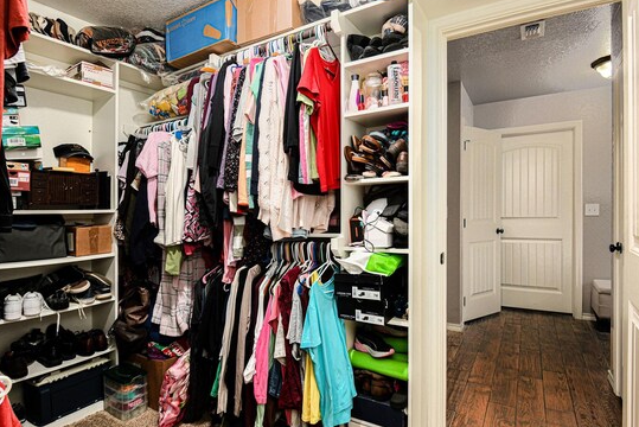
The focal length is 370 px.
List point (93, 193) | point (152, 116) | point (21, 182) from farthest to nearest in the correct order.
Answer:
point (152, 116) → point (93, 193) → point (21, 182)

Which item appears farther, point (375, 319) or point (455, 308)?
point (455, 308)

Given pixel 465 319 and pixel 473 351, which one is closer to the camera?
pixel 473 351

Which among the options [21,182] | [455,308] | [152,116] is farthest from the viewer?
[455,308]

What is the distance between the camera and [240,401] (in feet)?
6.14

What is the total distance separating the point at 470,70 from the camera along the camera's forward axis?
352 centimetres

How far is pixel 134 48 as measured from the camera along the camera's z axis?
2.55m

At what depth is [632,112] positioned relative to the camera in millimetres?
1309

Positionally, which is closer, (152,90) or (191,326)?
(191,326)

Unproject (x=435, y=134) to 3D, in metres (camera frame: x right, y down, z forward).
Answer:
(0.59, -0.40, 1.86)

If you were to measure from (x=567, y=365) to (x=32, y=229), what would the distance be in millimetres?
3781

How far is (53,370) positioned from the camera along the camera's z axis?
2.10 meters

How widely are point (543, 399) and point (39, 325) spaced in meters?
3.26

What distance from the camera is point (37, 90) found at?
92.1 inches

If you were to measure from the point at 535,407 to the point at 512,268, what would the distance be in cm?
245

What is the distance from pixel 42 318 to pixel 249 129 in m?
1.86

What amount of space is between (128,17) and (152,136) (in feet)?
3.18

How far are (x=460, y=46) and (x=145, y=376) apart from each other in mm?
3363

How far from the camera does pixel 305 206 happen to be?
191 centimetres

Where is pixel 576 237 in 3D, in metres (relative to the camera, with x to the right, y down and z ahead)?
(2.85, 0.27, 4.11)

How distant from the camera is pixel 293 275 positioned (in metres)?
1.83

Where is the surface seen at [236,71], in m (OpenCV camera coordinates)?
(-0.46, -0.78, 2.01)

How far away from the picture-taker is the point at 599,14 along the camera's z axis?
101 inches
